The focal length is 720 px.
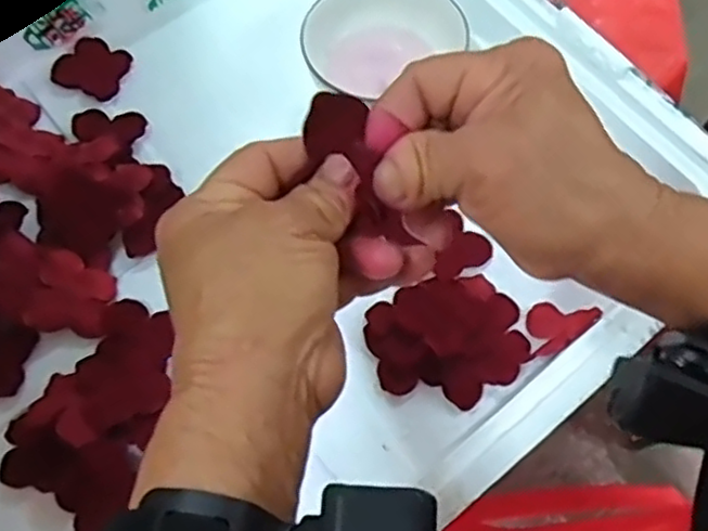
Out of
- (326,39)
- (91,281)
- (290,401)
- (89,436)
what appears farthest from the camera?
(326,39)

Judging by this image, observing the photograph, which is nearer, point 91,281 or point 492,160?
point 492,160

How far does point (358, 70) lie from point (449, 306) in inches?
7.33

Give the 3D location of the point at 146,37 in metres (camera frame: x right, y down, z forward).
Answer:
(-0.157, -0.173, 0.544)

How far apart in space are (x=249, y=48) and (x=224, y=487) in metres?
0.414

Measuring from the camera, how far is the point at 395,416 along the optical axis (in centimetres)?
44.0

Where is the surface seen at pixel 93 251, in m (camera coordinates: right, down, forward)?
(-0.169, -0.009, 0.467)

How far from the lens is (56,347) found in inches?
17.68

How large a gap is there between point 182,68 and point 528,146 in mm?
368

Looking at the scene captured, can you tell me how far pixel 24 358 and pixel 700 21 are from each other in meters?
1.148

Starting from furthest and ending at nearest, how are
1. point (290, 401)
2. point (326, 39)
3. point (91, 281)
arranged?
point (326, 39), point (91, 281), point (290, 401)

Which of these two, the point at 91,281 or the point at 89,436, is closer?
the point at 89,436

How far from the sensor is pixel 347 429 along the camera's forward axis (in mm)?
434

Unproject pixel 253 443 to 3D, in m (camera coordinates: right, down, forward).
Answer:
(-0.030, 0.054, 0.216)

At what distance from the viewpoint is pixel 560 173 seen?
0.238 meters

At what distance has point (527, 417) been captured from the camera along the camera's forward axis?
1.328 ft

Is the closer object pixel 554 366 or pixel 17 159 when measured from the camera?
pixel 554 366

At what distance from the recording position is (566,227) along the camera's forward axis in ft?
0.794

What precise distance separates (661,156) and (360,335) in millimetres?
231

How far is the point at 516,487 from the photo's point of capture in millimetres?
734

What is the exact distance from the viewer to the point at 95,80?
20.52 inches

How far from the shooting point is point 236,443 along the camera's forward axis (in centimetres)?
21.3

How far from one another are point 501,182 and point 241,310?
96 millimetres
